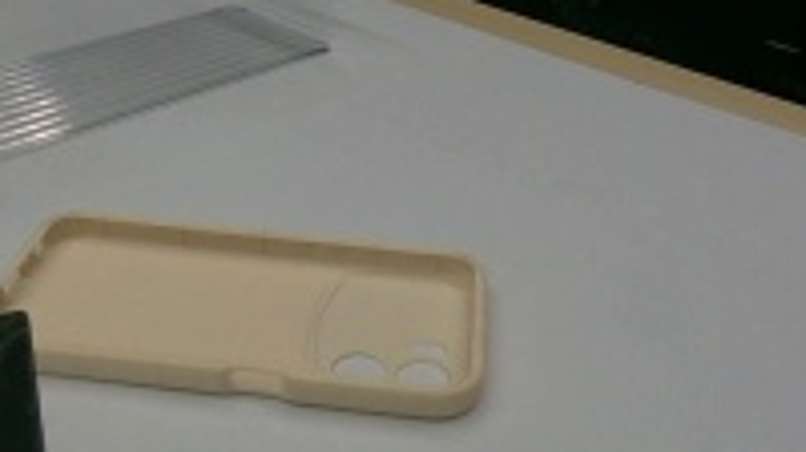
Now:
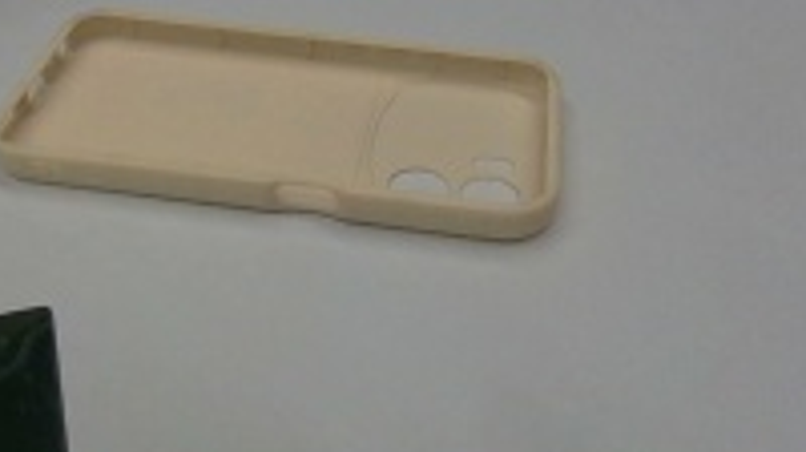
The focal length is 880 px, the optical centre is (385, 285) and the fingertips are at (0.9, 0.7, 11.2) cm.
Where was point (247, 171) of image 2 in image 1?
[203, 358]
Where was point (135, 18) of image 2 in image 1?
[105, 219]
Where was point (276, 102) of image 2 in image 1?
[230, 294]
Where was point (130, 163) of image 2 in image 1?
[96, 352]
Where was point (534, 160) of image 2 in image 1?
[463, 345]
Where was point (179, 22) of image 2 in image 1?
[145, 222]
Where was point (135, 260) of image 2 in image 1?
[95, 442]
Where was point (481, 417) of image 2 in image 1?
out of view
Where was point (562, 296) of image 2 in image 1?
out of view
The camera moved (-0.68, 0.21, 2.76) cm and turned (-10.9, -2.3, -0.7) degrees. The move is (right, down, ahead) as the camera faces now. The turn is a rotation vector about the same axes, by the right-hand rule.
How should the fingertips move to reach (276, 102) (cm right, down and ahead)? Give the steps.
Match in image 1: (230, 294)
Lens distortion: small
Corrected for the turn = (230, 294) rotated by (10.9, 2.3, 0.7) degrees = (265, 124)
Parallax in y = 124 − 102 = 22 px
Pixels from centre = 124 − 285 = -161 px
Depth = (focal length × move down − pixels from centre × move ahead) ÷ parallax = (880 × 0.21 − (-161) × 2.76) ÷ 22 = (184.8 − (-444.36)) ÷ 22 = 629.16 ÷ 22 = 28.6 cm
Right of the camera = (x − centre x) × depth ÷ focal length = (276 − 385) × 28.6 ÷ 880 = -3.5 cm
Down from the camera = (y − centre y) × depth ÷ focal length = (102 − 285) × 28.6 ÷ 880 = -5.9 cm
Offset = (right, down, depth) − fingertips = (-3.5, -5.9, 28.6) − (0.9, 0.7, 11.2) = (-4.4, -6.6, 17.4) cm
Is that point where the fingertips would close? no
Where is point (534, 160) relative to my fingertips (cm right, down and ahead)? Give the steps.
Match in image 1: (463, 345)
Lens distortion: small
Corrected for the turn = (463, 345) rotated by (10.9, 2.3, 0.7) degrees = (500, 178)
Parallax in x = 500 − 534 = -34 px
Pixels from centre = 500 − 385 = 115 px
Depth = (focal length × move right − pixels from centre × move ahead) ÷ parallax = (880 × (-0.68) − 115 × 2.76) ÷ (-34) = (-598.4 − 317.4) ÷ (-34) = -915.8 ÷ (-34) = 26.9 cm
Right of the camera = (x − centre x) × depth ÷ focal length = (534 − 385) × 26.9 ÷ 880 = 4.6 cm
Down from the camera = (y − centre y) × depth ÷ focal length = (160 − 285) × 26.9 ÷ 880 = -3.8 cm
Offset = (right, down, depth) − fingertips = (4.6, -3.8, 26.9) − (0.9, 0.7, 11.2) = (3.7, -4.5, 15.7) cm
Is that point where the fingertips would close? no
